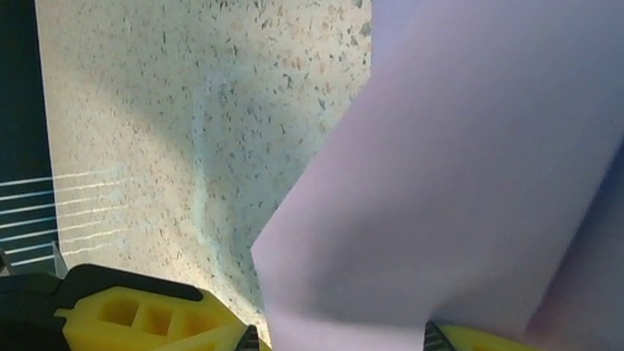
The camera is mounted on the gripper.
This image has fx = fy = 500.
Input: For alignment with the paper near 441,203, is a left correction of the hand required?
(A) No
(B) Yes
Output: (A) No
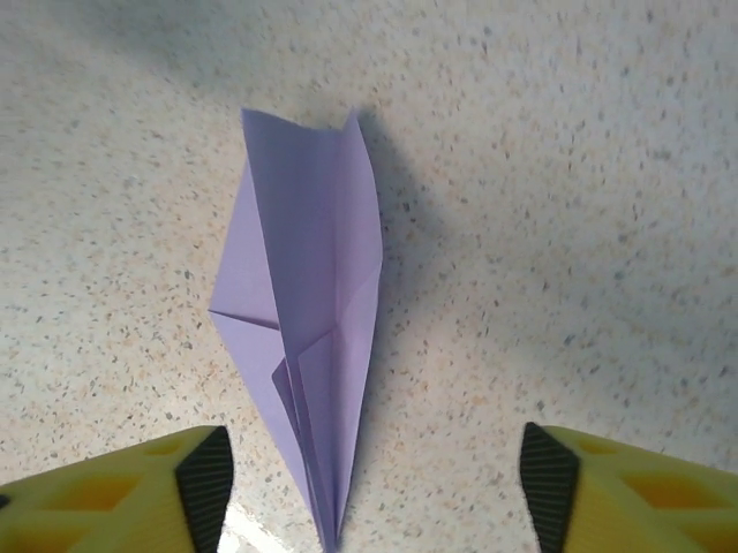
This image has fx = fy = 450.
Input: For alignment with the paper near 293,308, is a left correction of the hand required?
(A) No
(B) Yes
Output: (B) Yes
